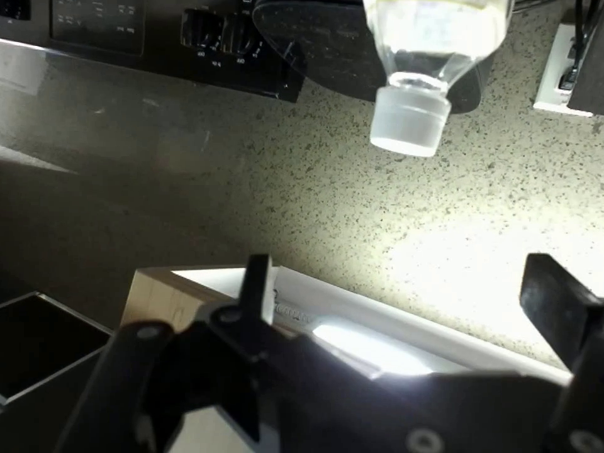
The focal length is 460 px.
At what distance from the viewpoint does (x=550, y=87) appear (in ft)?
1.930

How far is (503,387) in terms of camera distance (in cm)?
9.2

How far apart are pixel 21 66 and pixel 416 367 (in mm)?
1044

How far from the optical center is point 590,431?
0.070 metres

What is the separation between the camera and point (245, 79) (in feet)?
2.147

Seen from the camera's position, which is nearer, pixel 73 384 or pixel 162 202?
pixel 73 384

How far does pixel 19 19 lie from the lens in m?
0.890

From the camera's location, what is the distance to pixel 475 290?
62.2 centimetres

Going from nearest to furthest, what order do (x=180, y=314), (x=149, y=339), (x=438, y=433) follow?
1. (x=438, y=433)
2. (x=149, y=339)
3. (x=180, y=314)

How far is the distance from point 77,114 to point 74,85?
0.213 feet

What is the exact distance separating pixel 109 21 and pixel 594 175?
76.3 cm

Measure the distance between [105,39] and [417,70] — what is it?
2.379ft

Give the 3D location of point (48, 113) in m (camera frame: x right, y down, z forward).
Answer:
(-0.539, -0.241, 0.998)

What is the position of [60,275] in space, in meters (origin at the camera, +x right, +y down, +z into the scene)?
(-0.488, 0.100, 0.948)

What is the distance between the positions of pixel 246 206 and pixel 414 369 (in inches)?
14.55

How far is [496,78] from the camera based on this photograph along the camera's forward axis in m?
0.621

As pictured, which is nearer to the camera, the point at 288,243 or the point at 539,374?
the point at 539,374

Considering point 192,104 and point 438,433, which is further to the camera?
point 192,104

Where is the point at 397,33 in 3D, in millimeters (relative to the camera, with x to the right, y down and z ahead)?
(43, -87, 208)

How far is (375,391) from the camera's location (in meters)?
0.082

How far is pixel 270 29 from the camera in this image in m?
0.522

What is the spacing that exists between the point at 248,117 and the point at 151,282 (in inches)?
15.71

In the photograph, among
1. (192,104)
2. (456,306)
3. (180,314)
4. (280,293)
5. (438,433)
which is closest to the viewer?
(438,433)
